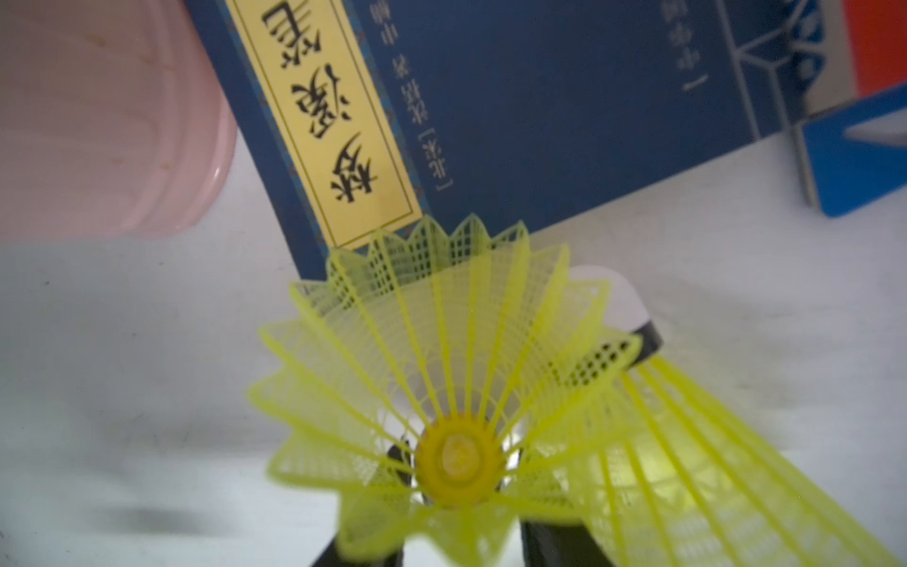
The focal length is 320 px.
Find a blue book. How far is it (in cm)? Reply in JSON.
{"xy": [508, 111], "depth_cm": 7.9}
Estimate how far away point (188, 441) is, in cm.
13.6
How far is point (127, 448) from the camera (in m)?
0.14
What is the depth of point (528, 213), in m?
0.08
